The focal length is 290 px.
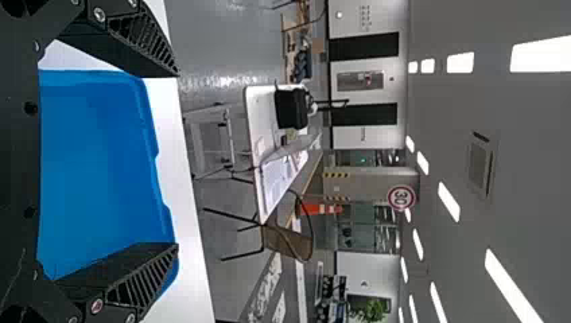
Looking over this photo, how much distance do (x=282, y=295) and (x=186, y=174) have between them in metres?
4.114

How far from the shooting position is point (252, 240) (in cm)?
312.2

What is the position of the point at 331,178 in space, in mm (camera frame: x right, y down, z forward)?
(1331, 517, 8436)

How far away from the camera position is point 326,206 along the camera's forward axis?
516.3 centimetres

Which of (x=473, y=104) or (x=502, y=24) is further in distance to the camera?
(x=473, y=104)

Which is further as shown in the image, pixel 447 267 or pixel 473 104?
pixel 447 267

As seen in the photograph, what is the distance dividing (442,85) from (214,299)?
5517 mm

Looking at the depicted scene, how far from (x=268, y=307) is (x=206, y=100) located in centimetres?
271.5

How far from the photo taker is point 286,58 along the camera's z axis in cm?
455.6

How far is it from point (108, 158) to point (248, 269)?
2823 mm

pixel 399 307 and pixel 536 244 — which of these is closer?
pixel 536 244

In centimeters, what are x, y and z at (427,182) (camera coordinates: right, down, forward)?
(328.3, 50.9, 672.5)

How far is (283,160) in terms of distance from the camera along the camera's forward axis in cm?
159.2

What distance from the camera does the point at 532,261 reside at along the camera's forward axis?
278.2cm

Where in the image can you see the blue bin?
(101, 175)

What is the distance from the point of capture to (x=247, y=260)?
2.977 meters

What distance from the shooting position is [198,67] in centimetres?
216.2

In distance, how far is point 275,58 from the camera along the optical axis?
405.5cm
